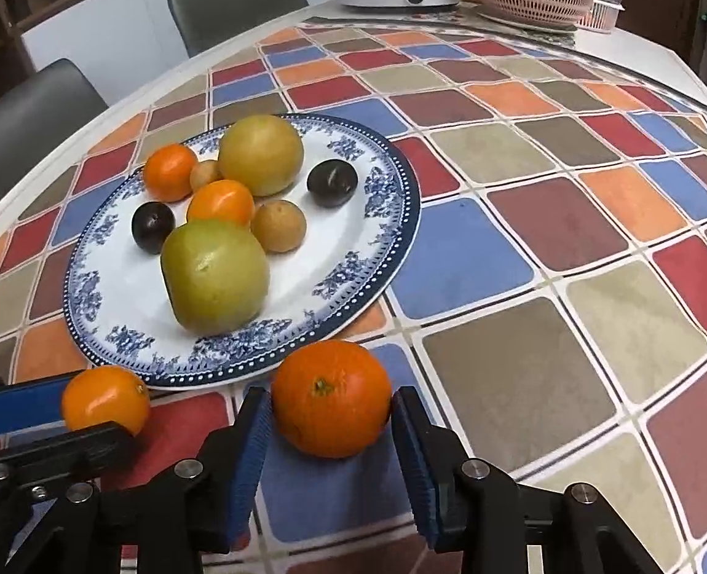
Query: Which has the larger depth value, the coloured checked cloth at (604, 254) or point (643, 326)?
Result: The coloured checked cloth at (604, 254).
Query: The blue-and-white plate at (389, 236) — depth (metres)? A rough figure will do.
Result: 0.17 m.
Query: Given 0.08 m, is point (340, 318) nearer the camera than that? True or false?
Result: False.
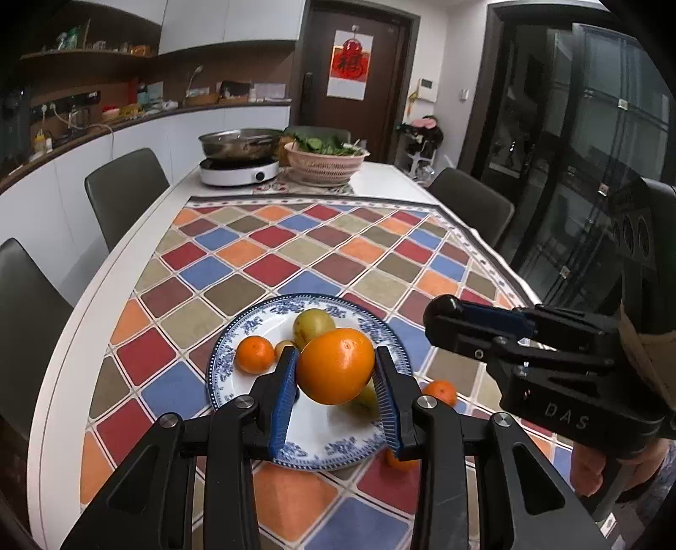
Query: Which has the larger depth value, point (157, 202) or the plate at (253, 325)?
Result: Point (157, 202).
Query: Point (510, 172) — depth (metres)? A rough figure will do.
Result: 1.74 m.
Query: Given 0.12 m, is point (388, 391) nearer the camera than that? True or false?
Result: True.
